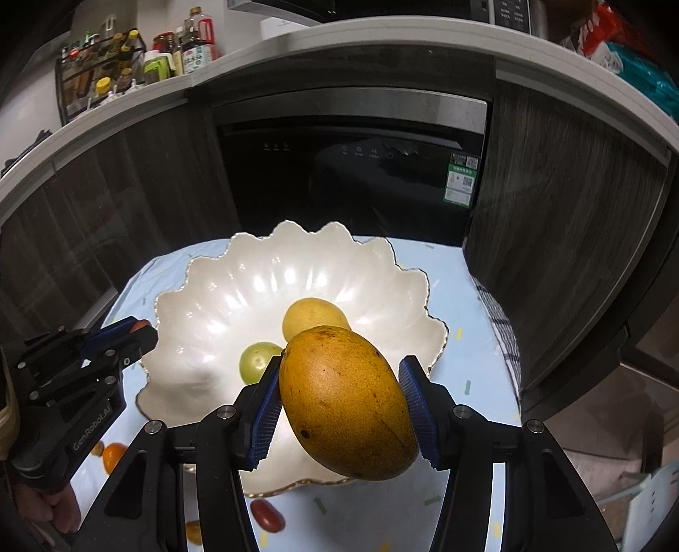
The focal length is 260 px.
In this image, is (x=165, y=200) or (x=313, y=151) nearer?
(x=313, y=151)

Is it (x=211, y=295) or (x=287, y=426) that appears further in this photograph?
(x=211, y=295)

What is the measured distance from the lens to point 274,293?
306mm

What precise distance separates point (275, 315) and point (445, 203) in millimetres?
309

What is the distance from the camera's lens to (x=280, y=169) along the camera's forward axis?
0.501 metres

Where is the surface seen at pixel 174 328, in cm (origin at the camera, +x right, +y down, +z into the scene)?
(-18.0, 3.8, 23.6)

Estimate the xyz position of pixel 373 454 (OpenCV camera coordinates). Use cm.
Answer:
(1.1, 5.8, 8.1)

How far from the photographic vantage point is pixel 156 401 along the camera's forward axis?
0.555ft

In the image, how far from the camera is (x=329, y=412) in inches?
3.30

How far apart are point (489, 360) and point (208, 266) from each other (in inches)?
12.83

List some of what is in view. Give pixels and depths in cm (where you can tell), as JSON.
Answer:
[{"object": "large yellow-orange mango", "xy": [346, 401], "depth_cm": 8.5}, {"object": "red oval fruit", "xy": [267, 514]}, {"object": "checked towel", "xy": [502, 331], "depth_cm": 26.0}]

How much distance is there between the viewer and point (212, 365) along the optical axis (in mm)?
244

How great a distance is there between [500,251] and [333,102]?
1.220 feet

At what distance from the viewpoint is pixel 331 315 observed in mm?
224

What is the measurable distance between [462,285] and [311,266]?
18.5 cm

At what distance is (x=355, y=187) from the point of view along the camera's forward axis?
45.0cm

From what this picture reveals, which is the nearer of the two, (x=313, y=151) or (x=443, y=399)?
(x=443, y=399)

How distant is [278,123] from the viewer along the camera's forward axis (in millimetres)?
419
